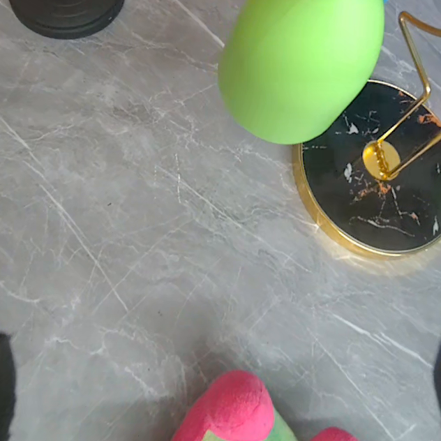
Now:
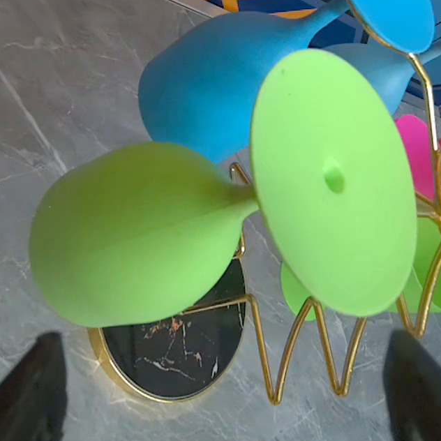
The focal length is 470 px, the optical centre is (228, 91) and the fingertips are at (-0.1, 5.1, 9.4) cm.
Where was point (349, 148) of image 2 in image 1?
out of view
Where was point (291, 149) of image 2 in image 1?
out of view
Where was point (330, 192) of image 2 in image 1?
out of view
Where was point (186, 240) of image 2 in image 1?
[325, 3]
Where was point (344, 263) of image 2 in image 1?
out of view
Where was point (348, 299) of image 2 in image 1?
out of view
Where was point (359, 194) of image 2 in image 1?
out of view
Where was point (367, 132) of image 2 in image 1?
out of view
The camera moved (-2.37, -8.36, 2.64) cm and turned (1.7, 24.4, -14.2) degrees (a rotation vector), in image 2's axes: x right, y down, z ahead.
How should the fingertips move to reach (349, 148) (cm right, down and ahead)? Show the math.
Match in image 1: out of view, so can't triangulate
Estimated depth ≈ 15.4 cm
Right of the camera = (x - centre x) · depth / focal length = (349 - 228) · 15.4 / 470 = 4.0 cm
Down from the camera = (y - centre y) · depth / focal length = (148 - 91) · 15.4 / 470 = 1.9 cm
From the fingertips = (right, down, depth) - fingertips = (4.0, 1.9, 15.4) - (-0.1, 5.1, 9.4) = (4.1, -3.2, 6.0) cm
Between the fingers? no
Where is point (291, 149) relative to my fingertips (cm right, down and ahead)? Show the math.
Match in image 1: out of view, so can't triangulate
Estimated depth ≈ 13.6 cm
Right of the camera = (x - centre x) · depth / focal length = (291 - 228) · 13.6 / 470 = 1.8 cm
Down from the camera = (y - centre y) · depth / focal length = (149 - 91) · 13.6 / 470 = 1.7 cm
From the fingertips = (right, down, depth) - fingertips = (1.8, 1.7, 13.6) - (-0.1, 5.1, 9.4) = (1.9, -3.4, 4.2) cm
Between the fingers? no
